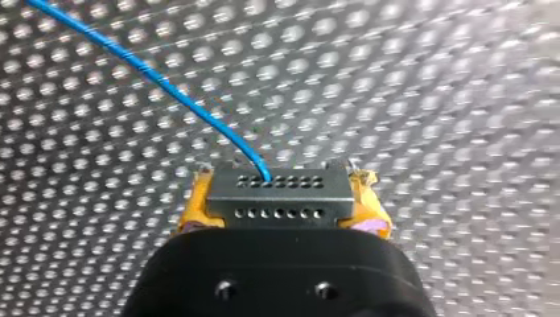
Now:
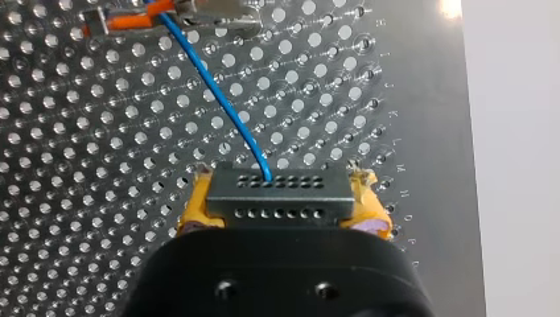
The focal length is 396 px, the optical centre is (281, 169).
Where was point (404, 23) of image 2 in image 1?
out of view
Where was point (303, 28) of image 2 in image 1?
out of view
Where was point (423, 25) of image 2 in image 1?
out of view
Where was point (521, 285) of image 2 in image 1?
out of view
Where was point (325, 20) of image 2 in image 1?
out of view
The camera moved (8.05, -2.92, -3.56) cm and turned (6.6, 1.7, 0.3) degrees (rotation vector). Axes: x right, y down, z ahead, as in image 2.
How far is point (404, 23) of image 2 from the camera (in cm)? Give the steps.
Same point in image 1: out of view, so can't triangulate
Estimated depth ≈ 28.1 cm
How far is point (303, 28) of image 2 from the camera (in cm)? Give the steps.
Same point in image 1: out of view, so can't triangulate
Estimated depth ≈ 28.9 cm
